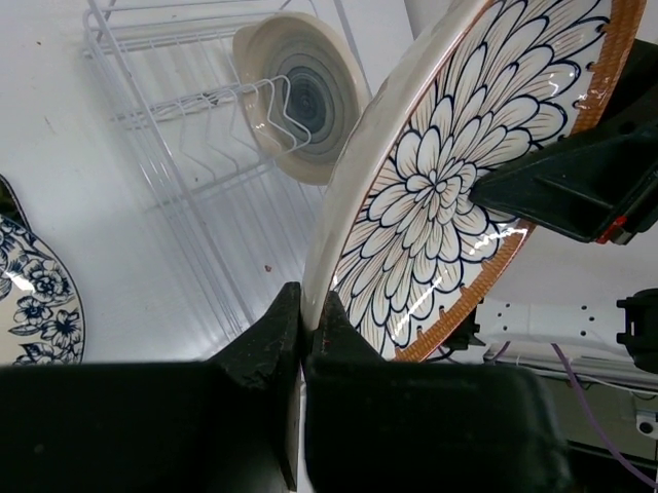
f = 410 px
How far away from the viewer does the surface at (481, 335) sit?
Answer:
586 millimeters
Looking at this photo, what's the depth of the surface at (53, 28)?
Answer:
369 millimeters
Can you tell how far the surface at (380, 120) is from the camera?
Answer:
98 millimeters
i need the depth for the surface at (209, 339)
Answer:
461 millimeters
